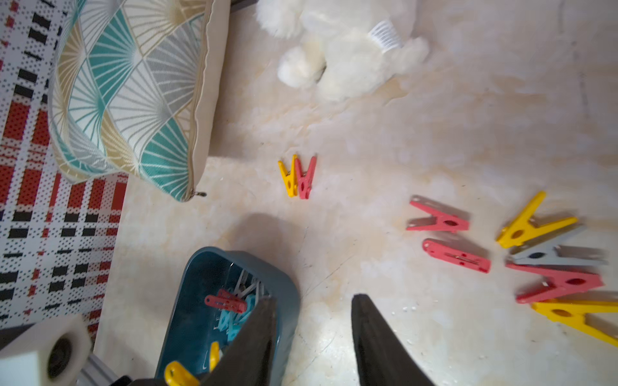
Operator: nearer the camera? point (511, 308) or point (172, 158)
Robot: Point (511, 308)
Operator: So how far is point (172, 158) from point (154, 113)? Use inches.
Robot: 2.1 inches
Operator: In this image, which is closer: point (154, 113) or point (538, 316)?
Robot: Point (538, 316)
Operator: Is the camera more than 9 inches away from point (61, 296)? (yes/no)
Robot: Yes
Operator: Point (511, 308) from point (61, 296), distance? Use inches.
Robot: 31.1 inches
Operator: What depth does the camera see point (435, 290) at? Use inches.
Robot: 8.7 inches
